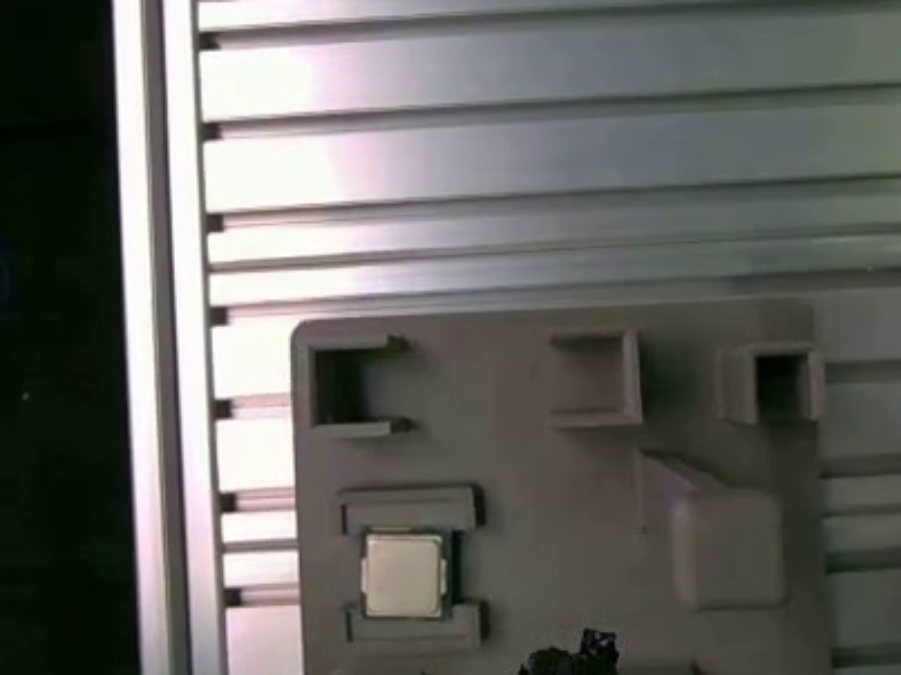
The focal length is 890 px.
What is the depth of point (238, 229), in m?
0.39
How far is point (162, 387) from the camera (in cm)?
38.1
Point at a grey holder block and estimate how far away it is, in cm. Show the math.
Location: (727, 530)
Edge pixels: (670, 533), (781, 524)
Apparent size = √((781 - 670)² + (533 - 524)²) = 111 px
Physical size ≈ 2.9 cm
Distance from the camera = focal length · physical size / apparent size = 890 · 2.9 / 111 = 23.3 cm
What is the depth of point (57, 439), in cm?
124.4
